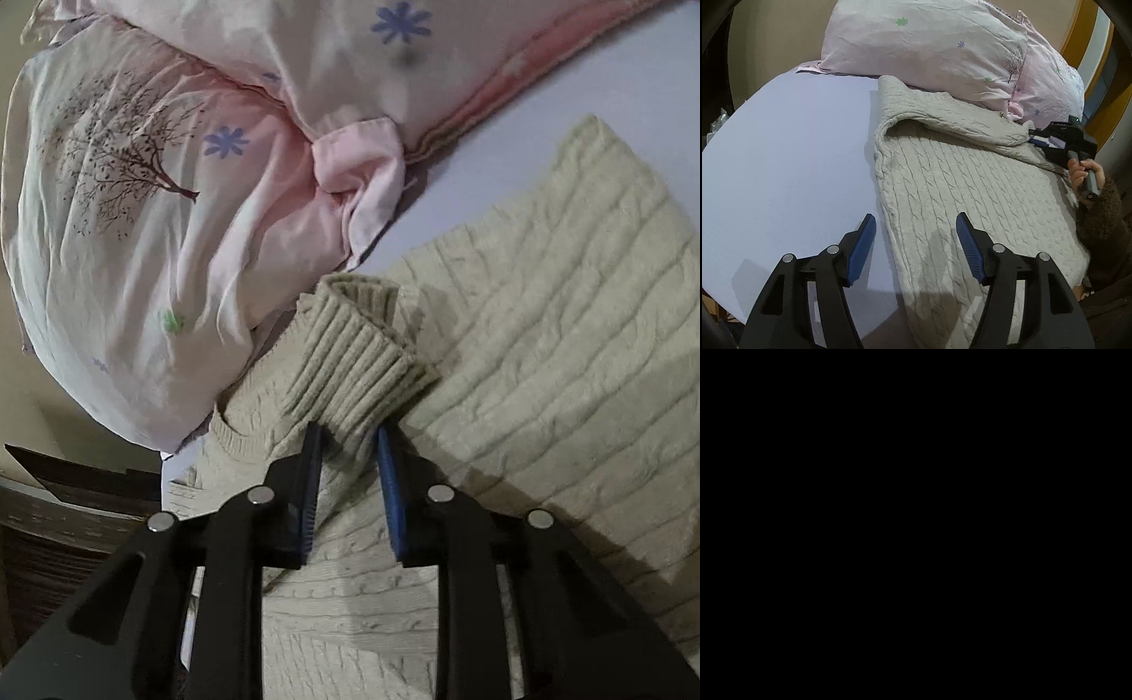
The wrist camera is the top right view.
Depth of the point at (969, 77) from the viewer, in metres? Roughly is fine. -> I'd estimate 0.33m.
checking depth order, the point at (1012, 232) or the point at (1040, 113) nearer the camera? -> Closer: the point at (1012, 232)
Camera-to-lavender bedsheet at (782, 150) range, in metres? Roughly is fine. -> Somewhere near 0.14m.
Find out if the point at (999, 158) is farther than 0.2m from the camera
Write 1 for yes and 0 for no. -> 1
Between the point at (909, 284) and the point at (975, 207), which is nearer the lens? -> I'd say the point at (909, 284).
